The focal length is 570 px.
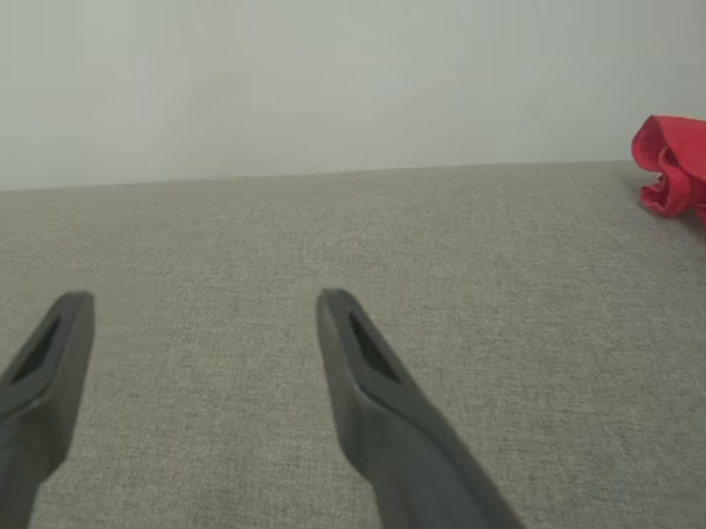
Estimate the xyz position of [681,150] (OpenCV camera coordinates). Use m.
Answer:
(0.164, -0.059, 0.325)

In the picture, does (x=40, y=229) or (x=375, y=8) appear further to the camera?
(x=375, y=8)

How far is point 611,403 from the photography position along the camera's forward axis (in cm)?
22.1

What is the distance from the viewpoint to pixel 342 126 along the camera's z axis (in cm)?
56.0

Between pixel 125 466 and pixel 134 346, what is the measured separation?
0.064 metres

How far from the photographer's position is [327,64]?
0.530m

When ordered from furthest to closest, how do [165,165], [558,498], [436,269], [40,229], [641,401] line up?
1. [165,165]
2. [40,229]
3. [436,269]
4. [641,401]
5. [558,498]

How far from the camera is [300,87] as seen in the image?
541 millimetres

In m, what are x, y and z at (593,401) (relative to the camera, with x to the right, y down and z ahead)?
(0.082, 0.048, 0.222)

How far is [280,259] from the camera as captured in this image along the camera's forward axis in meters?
0.306

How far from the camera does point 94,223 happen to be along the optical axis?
35.9 cm

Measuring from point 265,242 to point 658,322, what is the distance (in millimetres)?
186

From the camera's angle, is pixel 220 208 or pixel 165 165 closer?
pixel 220 208

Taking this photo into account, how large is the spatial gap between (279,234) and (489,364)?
14.5 centimetres

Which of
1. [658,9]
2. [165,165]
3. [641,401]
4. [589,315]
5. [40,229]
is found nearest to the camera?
[641,401]

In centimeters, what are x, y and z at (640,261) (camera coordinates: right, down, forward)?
(13.1, -0.2, 29.7)

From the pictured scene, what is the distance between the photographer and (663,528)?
0.604ft

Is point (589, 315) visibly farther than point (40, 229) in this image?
No

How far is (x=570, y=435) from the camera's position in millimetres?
210

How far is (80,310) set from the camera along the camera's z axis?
92 millimetres

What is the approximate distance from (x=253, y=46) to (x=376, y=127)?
0.141 meters

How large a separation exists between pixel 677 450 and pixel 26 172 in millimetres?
648

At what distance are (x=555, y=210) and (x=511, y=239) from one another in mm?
45
